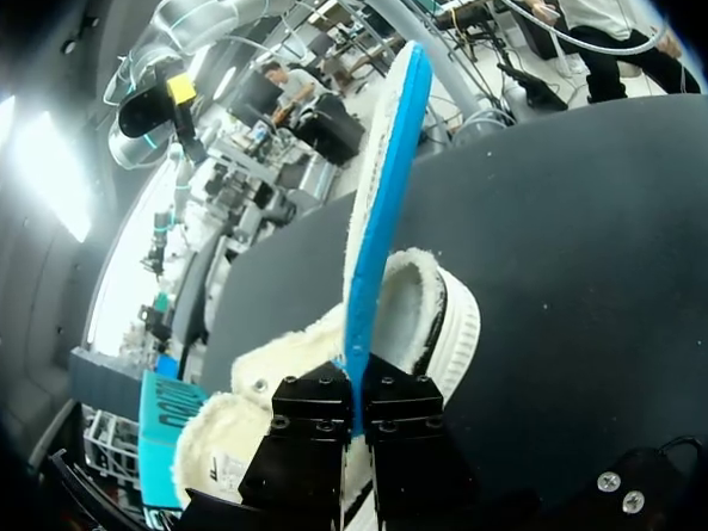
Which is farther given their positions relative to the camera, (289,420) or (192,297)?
(192,297)

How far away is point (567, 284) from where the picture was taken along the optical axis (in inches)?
4.34

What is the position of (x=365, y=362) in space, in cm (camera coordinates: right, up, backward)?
(0.5, -3.7, -9.2)

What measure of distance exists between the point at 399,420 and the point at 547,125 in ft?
0.831

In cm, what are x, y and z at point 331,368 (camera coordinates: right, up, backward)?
(-0.9, -4.2, -9.8)

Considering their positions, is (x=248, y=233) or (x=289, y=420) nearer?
(x=289, y=420)

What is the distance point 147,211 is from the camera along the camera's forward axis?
11.868 ft

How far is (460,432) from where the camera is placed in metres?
0.120

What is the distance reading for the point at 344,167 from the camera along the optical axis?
7.137 ft

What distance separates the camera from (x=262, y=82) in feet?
5.243

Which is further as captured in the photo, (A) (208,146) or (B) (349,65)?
(B) (349,65)

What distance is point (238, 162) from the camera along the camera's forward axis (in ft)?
6.180

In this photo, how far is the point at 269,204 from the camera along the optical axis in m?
2.264

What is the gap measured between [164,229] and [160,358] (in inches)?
27.99

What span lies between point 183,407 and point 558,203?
537 mm

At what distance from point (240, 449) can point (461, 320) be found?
0.134 m

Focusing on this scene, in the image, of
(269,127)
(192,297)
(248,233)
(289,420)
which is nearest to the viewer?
(289,420)

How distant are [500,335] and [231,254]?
1.384 meters

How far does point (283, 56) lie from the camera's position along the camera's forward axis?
12.260ft

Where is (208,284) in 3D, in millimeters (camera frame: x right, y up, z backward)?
(-724, -94, -1105)

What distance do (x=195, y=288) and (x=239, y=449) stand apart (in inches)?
53.95

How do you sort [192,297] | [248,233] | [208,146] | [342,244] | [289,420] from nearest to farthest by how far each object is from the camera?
[289,420] → [342,244] → [192,297] → [208,146] → [248,233]

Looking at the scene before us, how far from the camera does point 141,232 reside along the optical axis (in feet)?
11.565
